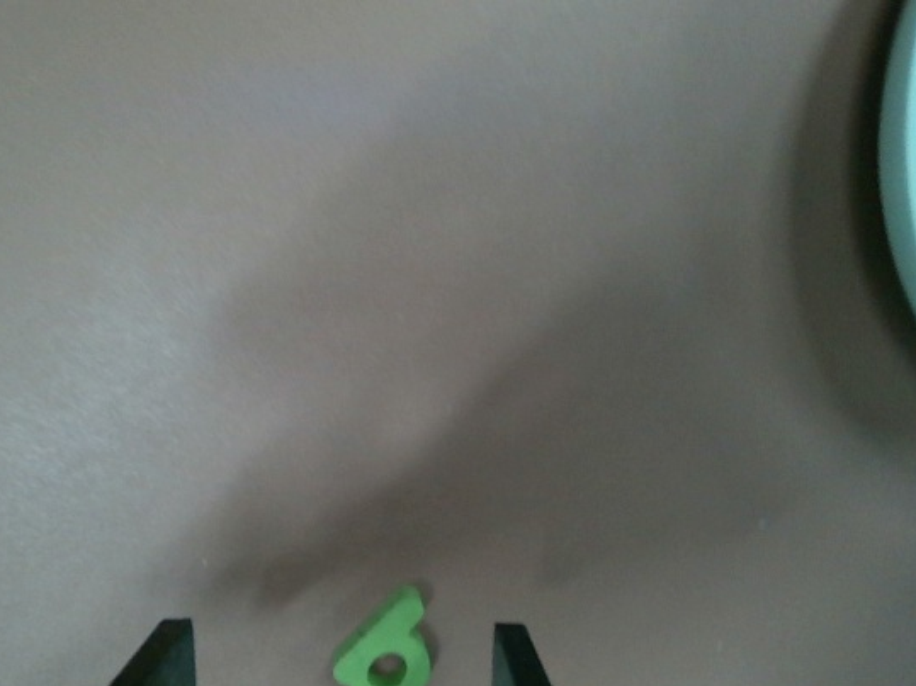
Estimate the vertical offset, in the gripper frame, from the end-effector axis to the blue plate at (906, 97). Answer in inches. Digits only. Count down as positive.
-5.3
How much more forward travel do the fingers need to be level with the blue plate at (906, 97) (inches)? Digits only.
0.4
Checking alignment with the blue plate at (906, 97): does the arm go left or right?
right
